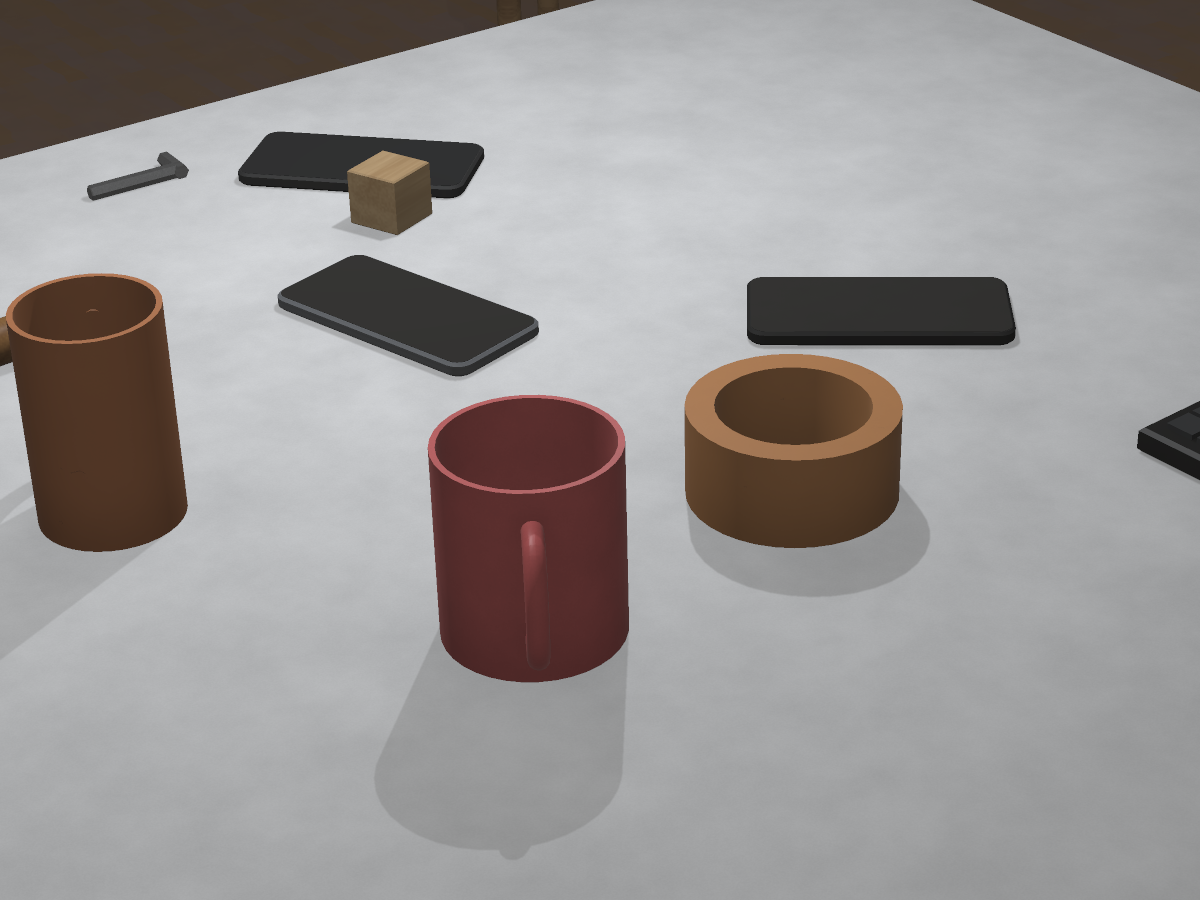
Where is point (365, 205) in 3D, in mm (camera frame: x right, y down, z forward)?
(-139, -145, 1502)

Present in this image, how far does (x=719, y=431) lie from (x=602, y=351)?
188mm

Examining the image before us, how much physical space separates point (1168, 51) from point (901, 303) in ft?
7.373

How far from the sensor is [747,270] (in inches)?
57.00

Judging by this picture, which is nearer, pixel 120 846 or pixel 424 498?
pixel 120 846

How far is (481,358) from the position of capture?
4.427 ft

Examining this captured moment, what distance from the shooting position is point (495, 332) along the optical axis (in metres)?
1.371

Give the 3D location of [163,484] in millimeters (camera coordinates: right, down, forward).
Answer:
(-208, 16, 1204)

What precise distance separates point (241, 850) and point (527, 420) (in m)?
0.239

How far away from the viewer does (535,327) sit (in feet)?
4.523

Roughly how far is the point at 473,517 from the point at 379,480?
19.5 cm

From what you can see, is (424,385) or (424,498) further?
(424,385)

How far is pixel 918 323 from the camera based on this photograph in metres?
1.369

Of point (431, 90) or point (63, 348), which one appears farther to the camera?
point (431, 90)

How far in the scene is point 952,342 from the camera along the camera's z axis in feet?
4.465

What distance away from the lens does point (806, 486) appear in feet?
3.856

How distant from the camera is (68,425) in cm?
116.9
